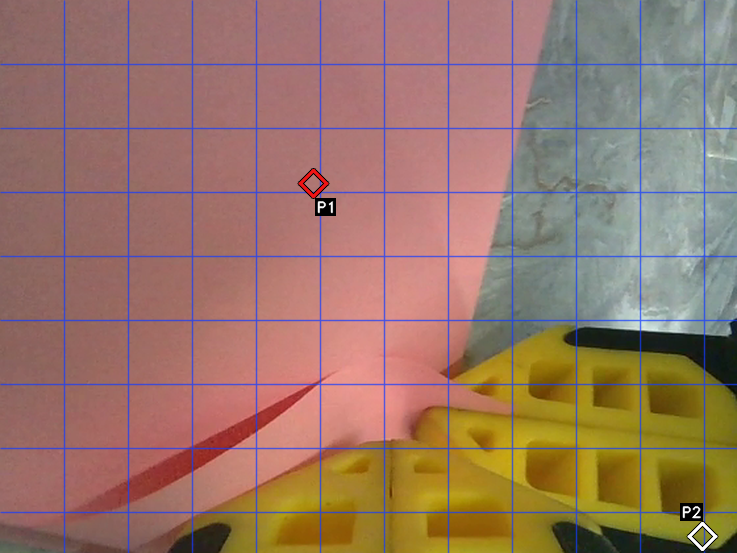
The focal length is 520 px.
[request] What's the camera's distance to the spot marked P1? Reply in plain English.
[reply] The camera is 3.1 in from the spot marked P1.
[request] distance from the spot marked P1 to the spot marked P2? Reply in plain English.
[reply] Just about 3.5 in.
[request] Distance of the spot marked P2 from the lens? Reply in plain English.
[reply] It's about 3.4 in away.
